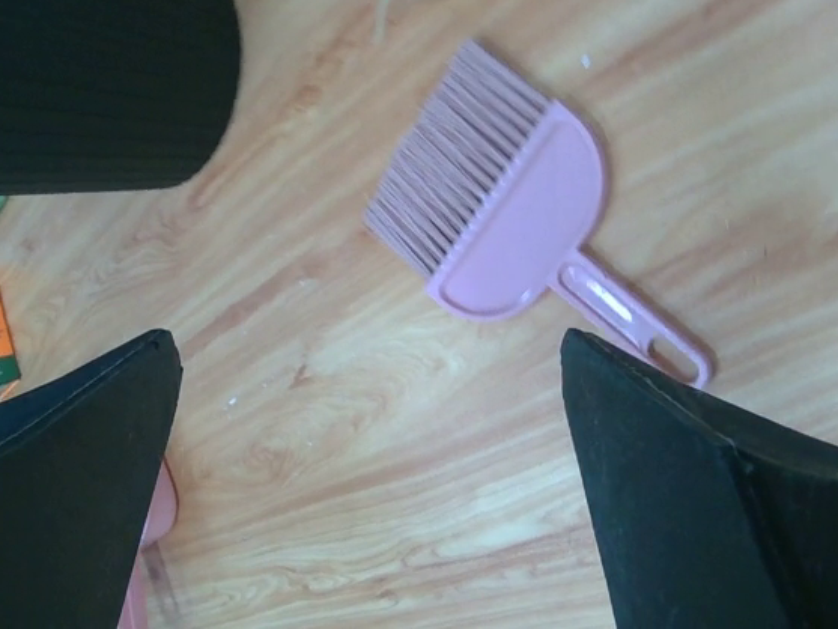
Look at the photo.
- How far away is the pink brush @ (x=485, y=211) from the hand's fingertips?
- Approx. 0.202 metres
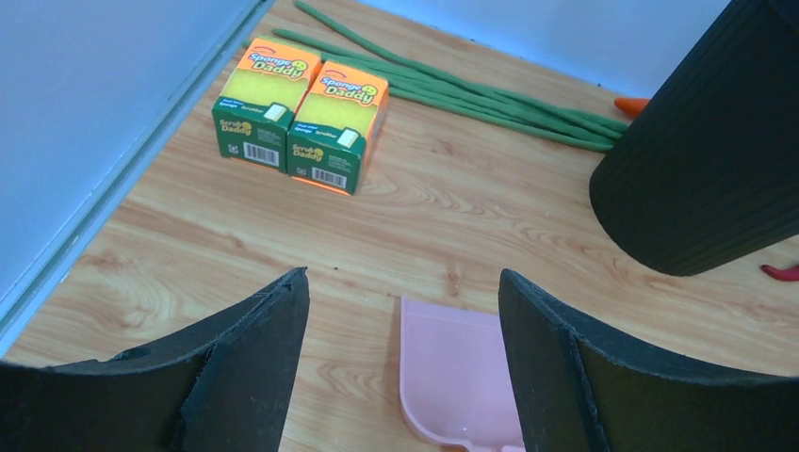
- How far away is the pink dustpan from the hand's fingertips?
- Approx. 0.244 metres
